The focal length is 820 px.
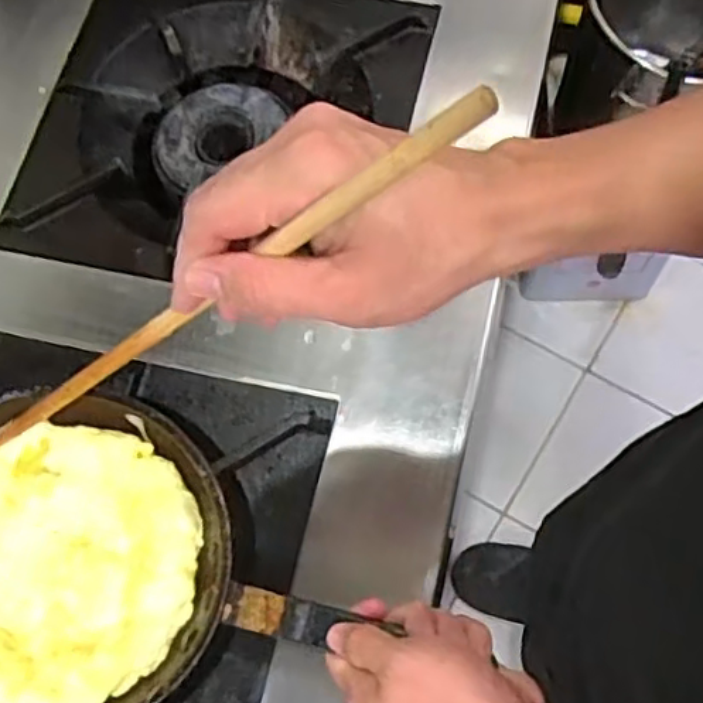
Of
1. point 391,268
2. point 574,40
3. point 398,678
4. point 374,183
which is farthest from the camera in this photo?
point 574,40

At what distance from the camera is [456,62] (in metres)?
1.063

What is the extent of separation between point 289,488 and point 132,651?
0.477 ft

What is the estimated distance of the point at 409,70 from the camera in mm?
703

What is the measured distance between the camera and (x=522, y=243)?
316mm

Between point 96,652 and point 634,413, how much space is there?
1124mm

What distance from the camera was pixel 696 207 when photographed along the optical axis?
1.075 ft

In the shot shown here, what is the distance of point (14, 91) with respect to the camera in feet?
3.008

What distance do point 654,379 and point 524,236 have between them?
1.202 metres

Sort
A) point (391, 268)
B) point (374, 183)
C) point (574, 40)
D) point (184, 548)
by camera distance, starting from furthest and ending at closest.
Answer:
point (574, 40), point (184, 548), point (391, 268), point (374, 183)

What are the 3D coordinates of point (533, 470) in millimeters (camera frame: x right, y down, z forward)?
(317, 207, 1409)

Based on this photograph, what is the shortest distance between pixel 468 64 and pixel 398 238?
0.848 m

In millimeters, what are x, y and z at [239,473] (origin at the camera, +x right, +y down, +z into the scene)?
(-78, 86, 577)

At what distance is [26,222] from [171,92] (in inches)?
7.44

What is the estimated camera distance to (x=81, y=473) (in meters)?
0.533

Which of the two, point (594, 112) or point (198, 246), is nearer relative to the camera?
point (198, 246)

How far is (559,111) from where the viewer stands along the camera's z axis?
128.3 cm

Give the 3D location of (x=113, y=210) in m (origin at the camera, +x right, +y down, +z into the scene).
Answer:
(-0.189, -0.111, 0.679)

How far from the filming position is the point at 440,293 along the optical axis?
315 mm

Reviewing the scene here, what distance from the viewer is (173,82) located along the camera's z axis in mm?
765

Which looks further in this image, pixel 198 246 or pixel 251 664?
pixel 251 664

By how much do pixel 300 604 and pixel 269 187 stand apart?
288 mm

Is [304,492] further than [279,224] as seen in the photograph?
Yes
